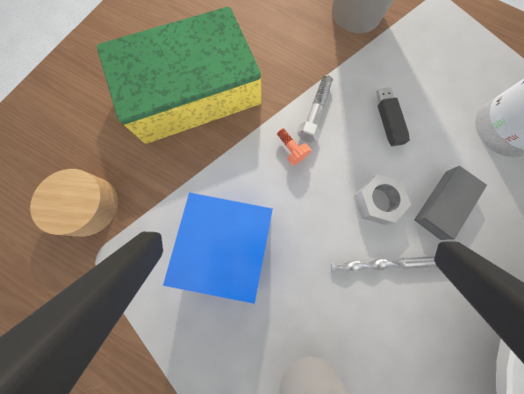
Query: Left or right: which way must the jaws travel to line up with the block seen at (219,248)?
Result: Left
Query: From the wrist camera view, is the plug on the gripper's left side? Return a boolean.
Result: False
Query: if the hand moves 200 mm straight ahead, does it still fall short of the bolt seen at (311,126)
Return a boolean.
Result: False
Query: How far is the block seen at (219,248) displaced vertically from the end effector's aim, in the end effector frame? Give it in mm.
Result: Down 35 mm
